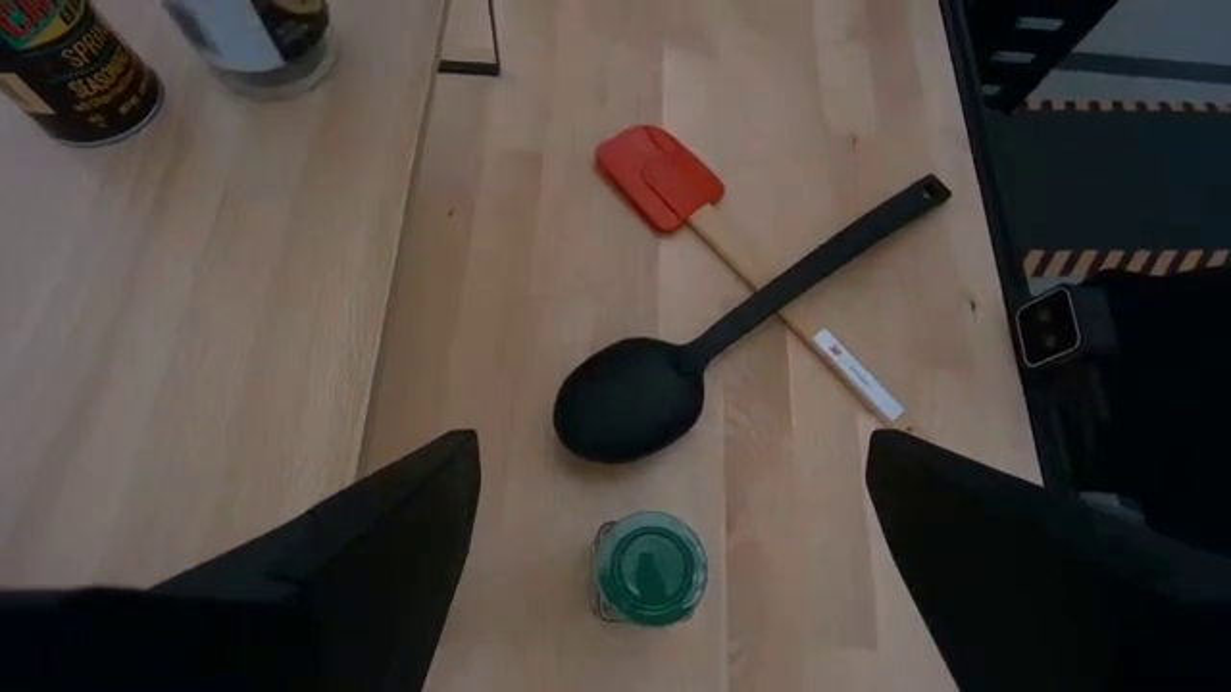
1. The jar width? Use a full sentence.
The span of the jar from edge to edge is 47 millimeters.
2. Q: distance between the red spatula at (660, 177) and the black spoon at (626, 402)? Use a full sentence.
Between the red spatula and the black spoon, the distance is 178 millimeters.
